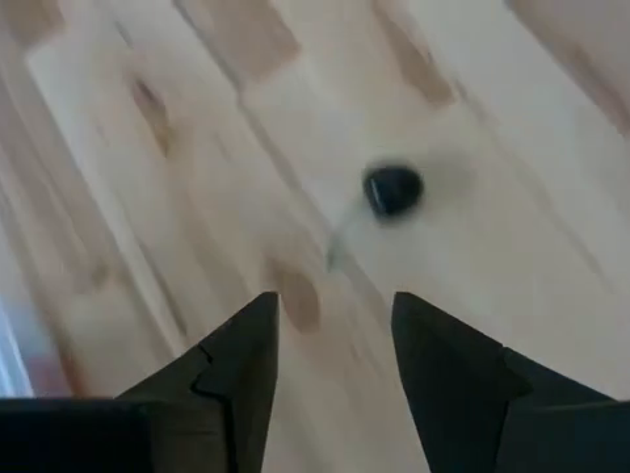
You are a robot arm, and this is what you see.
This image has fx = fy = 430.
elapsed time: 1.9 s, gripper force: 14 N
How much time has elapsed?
1.9 s
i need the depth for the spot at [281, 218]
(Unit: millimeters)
The distance between the lens and the spot at [281, 218] is 204 millimetres.
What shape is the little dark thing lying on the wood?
It looks roundish, with slightly blunt corners.
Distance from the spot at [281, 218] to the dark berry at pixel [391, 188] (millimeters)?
The estimated distance from the spot at [281, 218] to the dark berry at pixel [391, 188] is 54 millimetres.
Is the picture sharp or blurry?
It's blurry, with the wooden surface and the object on it looking out of focus.
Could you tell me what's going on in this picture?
A robot gripper's two black fingers are pointed toward a small, dark, roundish object resting on a light wooden surface.
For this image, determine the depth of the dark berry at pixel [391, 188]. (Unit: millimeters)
Measured from the camera, the dark berry at pixel [391, 188] is 191 millimetres away.
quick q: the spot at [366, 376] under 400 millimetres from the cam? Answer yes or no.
Yes.
